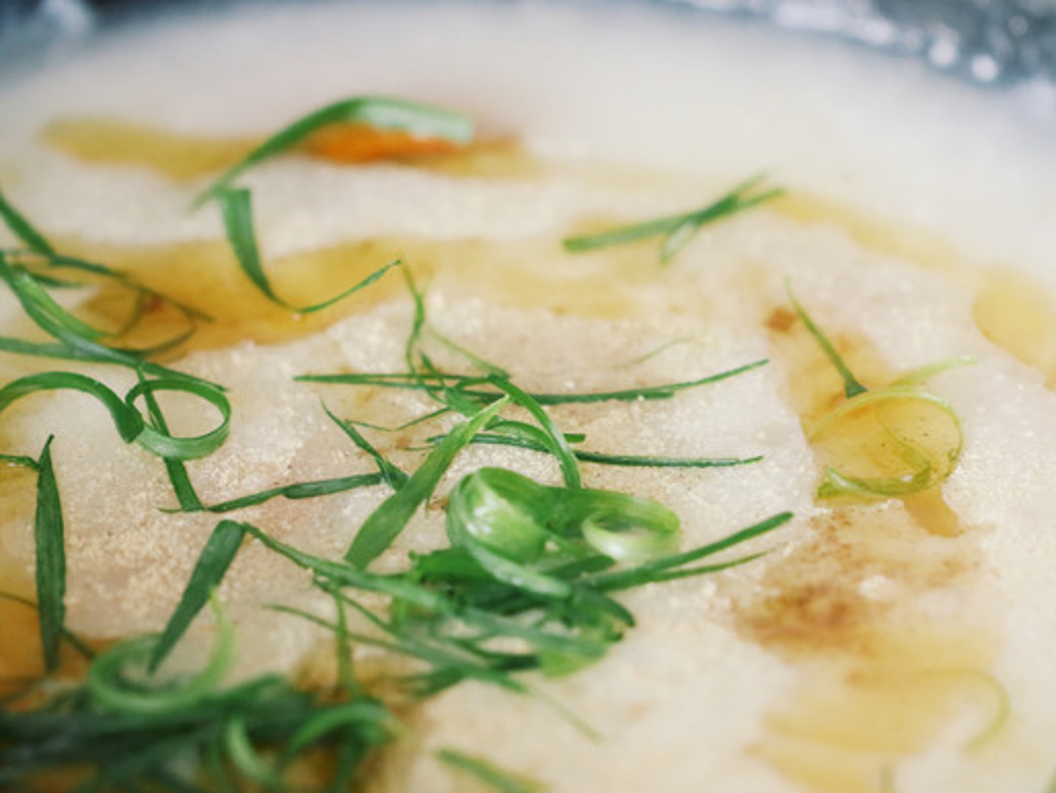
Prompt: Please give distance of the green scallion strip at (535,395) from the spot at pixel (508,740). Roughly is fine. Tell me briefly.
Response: Looks like 6 centimetres.

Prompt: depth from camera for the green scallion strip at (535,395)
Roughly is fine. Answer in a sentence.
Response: It's 31 centimetres away.

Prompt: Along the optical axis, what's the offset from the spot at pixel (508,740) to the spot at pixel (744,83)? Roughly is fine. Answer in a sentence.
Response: The spot at pixel (744,83) is 11 centimetres farther back.

